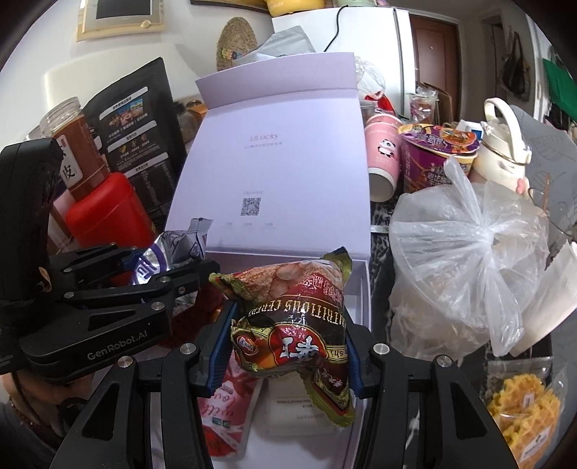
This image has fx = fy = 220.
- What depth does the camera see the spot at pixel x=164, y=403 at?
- 4.7 cm
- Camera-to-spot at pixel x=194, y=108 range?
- 40.6 cm
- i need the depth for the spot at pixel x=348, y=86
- 22.5 cm
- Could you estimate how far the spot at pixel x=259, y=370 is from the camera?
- 8.4 cm
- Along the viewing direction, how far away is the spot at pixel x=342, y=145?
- 20.5 cm
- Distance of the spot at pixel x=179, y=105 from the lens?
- 37.1 cm
